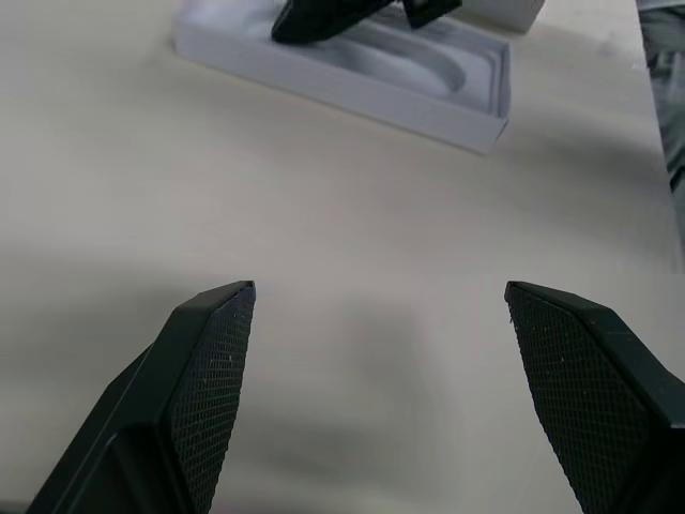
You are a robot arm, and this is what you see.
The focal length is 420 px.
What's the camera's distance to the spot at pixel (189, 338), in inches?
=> 2.7 inches.
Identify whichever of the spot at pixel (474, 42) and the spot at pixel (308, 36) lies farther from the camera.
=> The spot at pixel (474, 42).
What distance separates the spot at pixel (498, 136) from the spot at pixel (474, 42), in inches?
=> 3.4 inches.
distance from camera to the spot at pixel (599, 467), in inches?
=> 2.6 inches.
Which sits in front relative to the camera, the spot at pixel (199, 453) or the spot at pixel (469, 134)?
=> The spot at pixel (199, 453).
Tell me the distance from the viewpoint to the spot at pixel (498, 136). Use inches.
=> 8.2 inches.
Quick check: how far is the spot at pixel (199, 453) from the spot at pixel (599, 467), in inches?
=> 2.5 inches.
